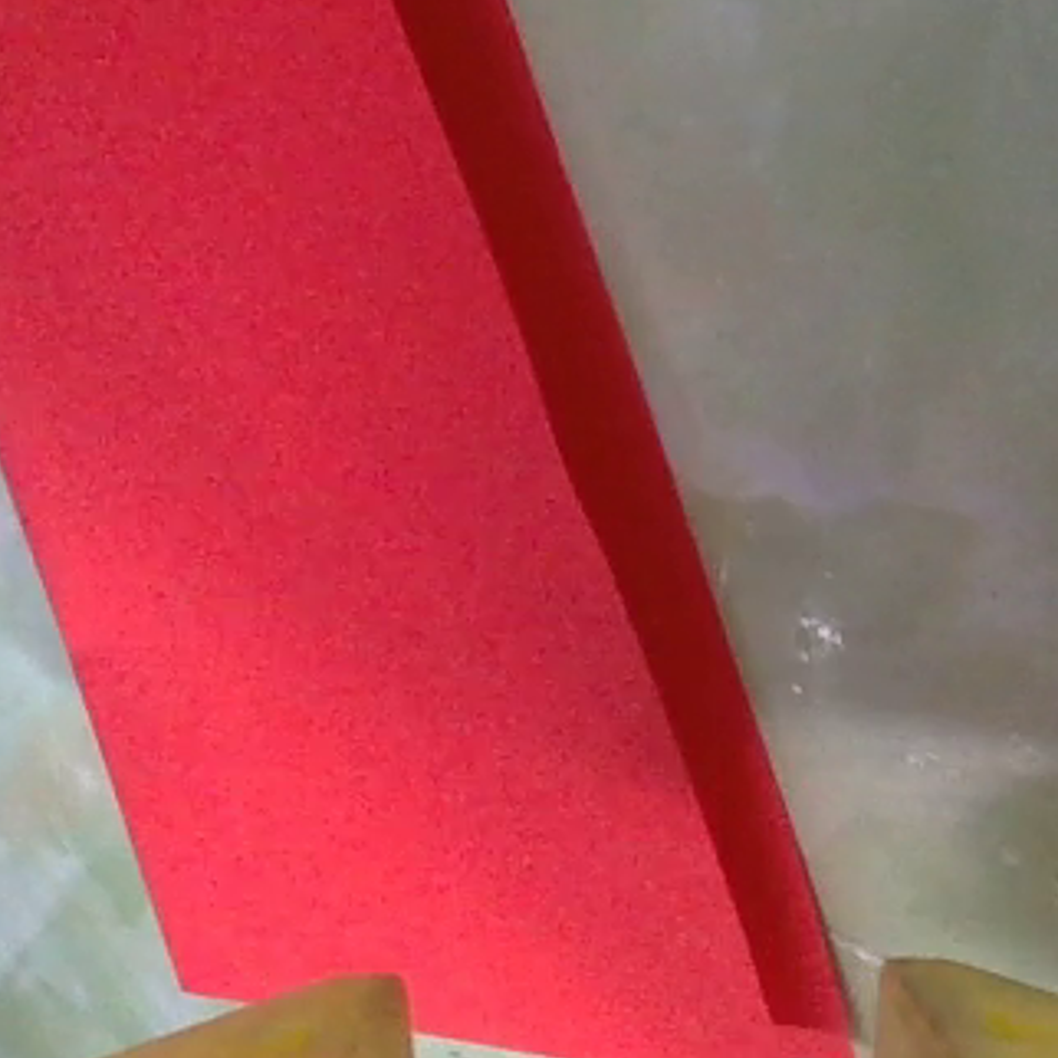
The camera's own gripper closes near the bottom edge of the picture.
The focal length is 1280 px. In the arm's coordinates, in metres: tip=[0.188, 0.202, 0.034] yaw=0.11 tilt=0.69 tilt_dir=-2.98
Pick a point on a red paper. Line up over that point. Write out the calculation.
Red paper: at (395, 754)
Spot straight below the gripper: (812, 858)
Offset right in the image ≈ -0.050 m
Offset up in the image ≈ -0.010 m, after correcting for the viewing angle (in raw pixels, the point is above the landing spot)
Image right, in the arm's axes = (cos(yaw), sin(yaw)) = (cos(0.11), sin(0.11)) = (0.994, 0.110)
Image up, in the arm's axes = (-sin(yaw), cos(yaw)) = (-0.110, 0.994)
Move = offset right × image right + offset up × image up = -0.050 × (0.994, 0.110) + (-0.010) × (-0.110, 0.994) = (-0.049, -0.015) m
New position = tip + move = (0.188, 0.202) + (-0.049, -0.015) = (0.139, 0.187) m
Length of the move = √((-0.049)² + (-0.015)²) = 0.051 m
Lined up before the move (within 0.02 m)? 0.051 ≥ 0.02, so no
